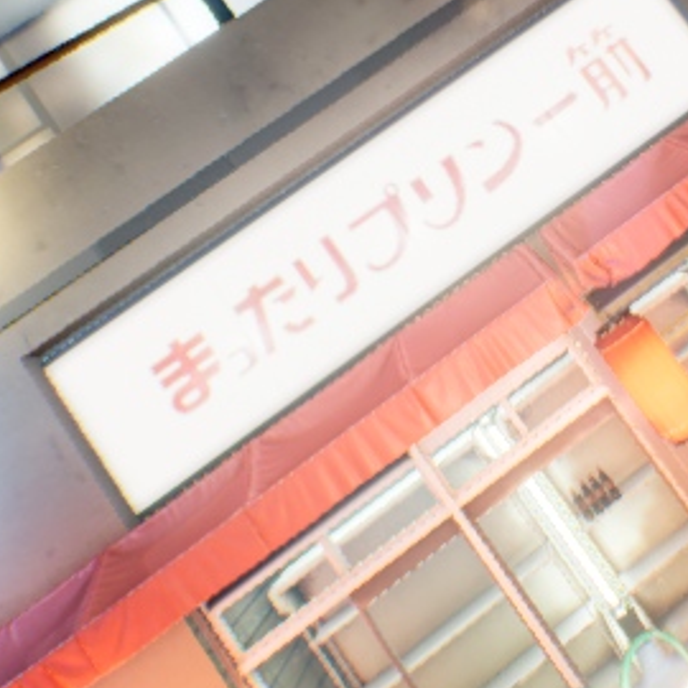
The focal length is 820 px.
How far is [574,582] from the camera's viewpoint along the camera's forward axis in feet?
27.8

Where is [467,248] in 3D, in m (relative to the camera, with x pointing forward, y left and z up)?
(6.84, -1.04, 0.80)

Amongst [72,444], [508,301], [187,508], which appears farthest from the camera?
[72,444]

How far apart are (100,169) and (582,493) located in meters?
5.41

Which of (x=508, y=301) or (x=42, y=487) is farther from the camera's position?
(x=42, y=487)

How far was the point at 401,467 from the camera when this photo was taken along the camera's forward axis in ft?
23.0

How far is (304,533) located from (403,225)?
8.38 ft

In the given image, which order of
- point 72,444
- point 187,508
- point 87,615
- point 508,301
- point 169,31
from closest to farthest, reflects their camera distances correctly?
point 508,301
point 87,615
point 187,508
point 72,444
point 169,31

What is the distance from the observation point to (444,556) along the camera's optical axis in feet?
28.5

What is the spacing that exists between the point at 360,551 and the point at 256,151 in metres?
4.18

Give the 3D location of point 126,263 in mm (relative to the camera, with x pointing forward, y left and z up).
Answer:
(7156, 1685, 710)

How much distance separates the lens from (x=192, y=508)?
6.81 metres

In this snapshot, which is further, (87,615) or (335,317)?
(335,317)

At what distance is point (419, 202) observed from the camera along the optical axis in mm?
6892

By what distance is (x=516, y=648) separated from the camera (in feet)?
28.3

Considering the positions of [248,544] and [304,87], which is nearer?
[248,544]

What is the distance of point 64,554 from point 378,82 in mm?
4353

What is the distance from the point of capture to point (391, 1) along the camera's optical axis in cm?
660

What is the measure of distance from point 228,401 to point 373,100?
2727mm

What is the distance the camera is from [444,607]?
28.6 ft

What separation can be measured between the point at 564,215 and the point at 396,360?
1708 millimetres

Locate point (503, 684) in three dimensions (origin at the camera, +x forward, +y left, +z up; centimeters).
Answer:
(830, -157, -308)

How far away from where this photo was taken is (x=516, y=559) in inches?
337
